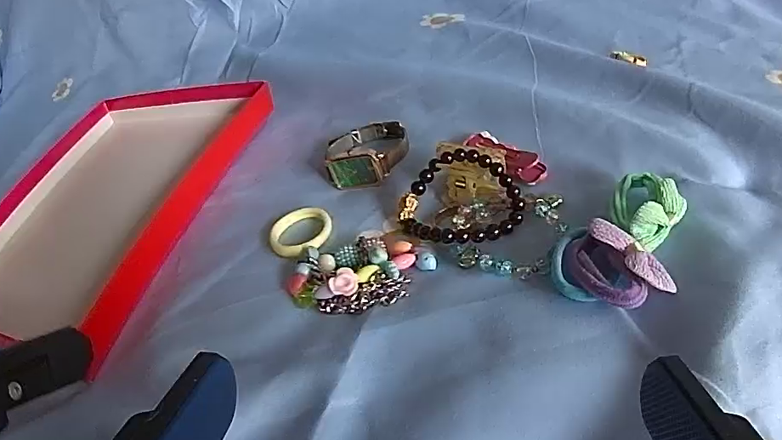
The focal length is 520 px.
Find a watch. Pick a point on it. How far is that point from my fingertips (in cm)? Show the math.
Where the fingertips would meet: at (439, 353), depth: about 12.9 cm
Watch: at (350, 162), depth: about 32.1 cm
Forward = object depth - fingertip depth = 32.1 - 12.9 = 19.2 cm
Right of the fingertips: about -5.4 cm
Down from the fingertips: about -6.6 cm
Total distance = sqrt(forward^2 + right^2 + down^2) = sqrt(19.2^2 + (-5.4)^2 + (-6.6)^2) = 21.0 cm
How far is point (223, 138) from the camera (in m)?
0.361
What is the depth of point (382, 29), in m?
0.516
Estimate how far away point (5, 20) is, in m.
0.664
